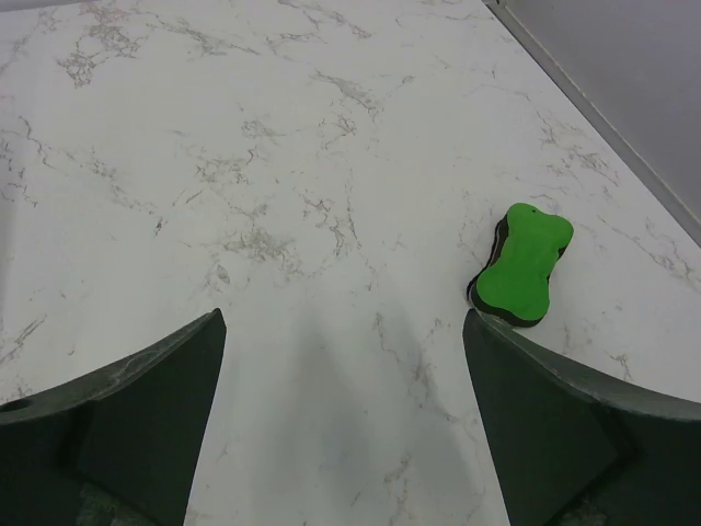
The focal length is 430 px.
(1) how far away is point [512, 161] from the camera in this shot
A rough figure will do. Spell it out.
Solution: two hundred ninety-two millimetres
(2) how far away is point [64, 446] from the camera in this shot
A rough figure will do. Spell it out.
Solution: sixty-six millimetres
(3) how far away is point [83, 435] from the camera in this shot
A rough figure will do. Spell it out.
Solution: seventy-one millimetres
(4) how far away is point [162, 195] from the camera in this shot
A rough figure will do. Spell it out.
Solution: two hundred seventy-five millimetres
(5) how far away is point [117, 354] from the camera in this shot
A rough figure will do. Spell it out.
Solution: two hundred seventeen millimetres
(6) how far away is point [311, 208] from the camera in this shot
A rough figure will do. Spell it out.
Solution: two hundred sixty-nine millimetres
